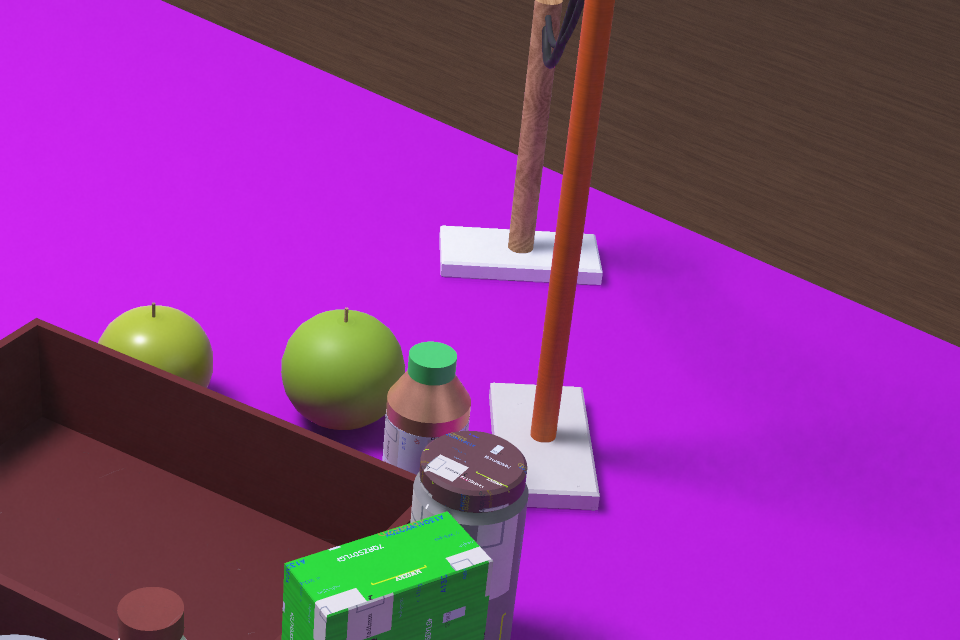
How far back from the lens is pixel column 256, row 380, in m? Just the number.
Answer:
1.23
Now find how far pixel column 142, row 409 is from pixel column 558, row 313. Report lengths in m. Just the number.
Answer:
0.27
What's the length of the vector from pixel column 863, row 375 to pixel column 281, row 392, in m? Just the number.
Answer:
0.44
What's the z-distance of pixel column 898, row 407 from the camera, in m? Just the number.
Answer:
1.27
